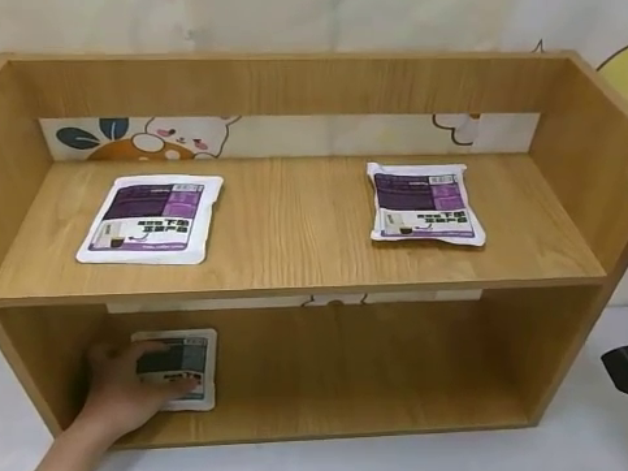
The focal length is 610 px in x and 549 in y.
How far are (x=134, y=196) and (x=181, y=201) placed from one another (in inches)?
1.84

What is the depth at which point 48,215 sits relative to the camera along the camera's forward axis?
527 millimetres

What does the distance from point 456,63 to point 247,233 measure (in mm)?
248

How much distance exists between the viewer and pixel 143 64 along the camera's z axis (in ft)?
1.73

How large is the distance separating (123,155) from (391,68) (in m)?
0.27

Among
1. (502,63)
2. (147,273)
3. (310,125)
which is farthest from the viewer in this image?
(310,125)

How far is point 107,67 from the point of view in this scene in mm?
526

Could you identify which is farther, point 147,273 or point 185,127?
point 185,127

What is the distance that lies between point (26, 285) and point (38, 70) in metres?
0.20

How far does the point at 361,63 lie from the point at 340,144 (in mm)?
105

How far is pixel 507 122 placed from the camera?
2.011ft

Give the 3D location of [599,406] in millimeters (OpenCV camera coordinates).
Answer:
(317, 212, 664)

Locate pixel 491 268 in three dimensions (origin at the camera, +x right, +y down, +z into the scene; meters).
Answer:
(0.143, 0.029, 0.484)

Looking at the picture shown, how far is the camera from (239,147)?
23.79 inches

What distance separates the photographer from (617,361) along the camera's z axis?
420 mm

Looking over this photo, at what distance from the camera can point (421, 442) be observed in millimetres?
638

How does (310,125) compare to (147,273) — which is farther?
(310,125)

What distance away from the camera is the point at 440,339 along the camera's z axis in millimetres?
724

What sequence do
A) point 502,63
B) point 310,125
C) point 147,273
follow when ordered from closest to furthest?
point 147,273, point 502,63, point 310,125

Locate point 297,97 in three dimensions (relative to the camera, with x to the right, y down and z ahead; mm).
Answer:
(-15, -137, 545)

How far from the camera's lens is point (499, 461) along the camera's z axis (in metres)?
0.62

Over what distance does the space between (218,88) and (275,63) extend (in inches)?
2.27
